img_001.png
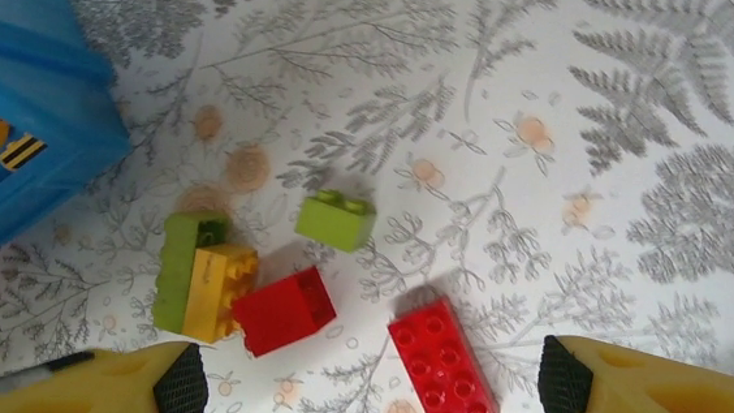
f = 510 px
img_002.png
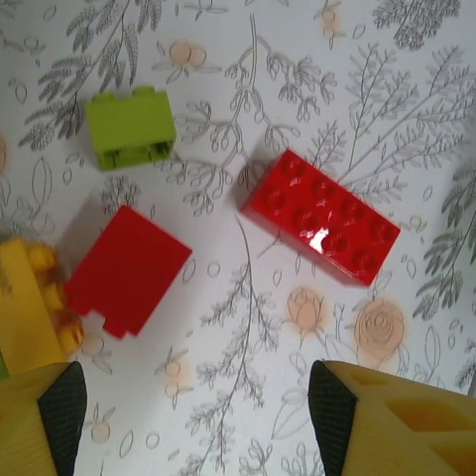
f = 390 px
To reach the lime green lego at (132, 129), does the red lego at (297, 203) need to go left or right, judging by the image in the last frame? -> Left
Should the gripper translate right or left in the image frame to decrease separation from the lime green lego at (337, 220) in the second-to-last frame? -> Left
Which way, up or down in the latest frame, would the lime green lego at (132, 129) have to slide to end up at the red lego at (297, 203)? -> Down
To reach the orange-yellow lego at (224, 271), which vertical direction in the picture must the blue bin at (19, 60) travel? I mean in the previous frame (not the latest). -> Down
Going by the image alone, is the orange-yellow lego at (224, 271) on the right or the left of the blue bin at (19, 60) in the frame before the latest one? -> Right
